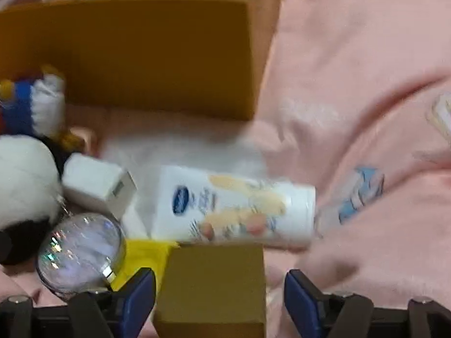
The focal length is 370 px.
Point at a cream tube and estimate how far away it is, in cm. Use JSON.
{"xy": [201, 206], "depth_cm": 25.6}
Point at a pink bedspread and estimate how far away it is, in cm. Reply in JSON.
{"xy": [404, 138], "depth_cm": 20.5}
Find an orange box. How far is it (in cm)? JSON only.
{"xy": [161, 13], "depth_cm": 21.7}
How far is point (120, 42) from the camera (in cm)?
24.6
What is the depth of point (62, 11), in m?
0.23
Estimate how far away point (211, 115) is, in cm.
29.4
